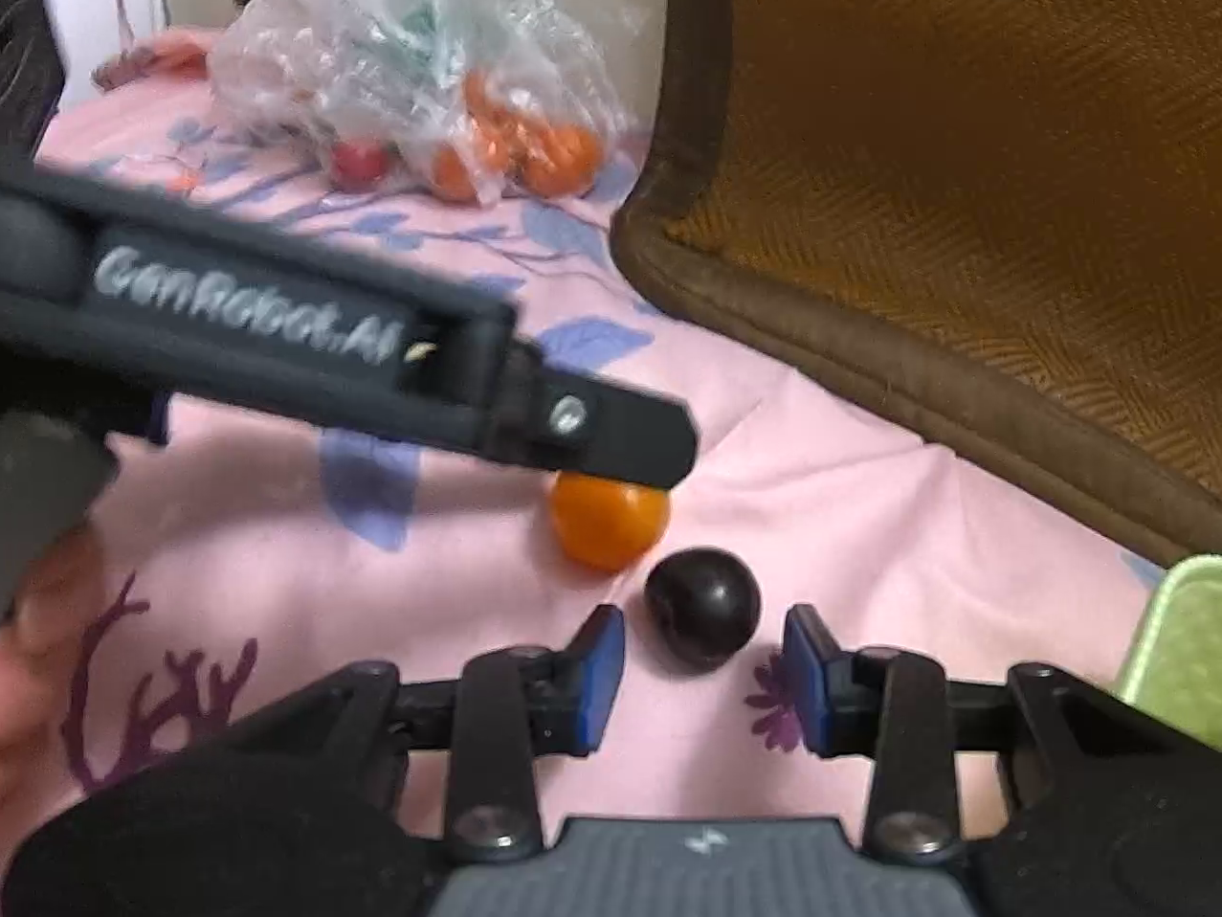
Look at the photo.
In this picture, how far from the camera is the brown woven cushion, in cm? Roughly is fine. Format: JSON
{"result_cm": 22}
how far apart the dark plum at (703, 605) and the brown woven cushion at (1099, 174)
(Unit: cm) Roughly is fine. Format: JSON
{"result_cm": 21}
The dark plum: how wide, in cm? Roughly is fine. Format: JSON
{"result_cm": 3}
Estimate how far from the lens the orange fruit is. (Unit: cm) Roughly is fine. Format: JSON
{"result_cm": 16}
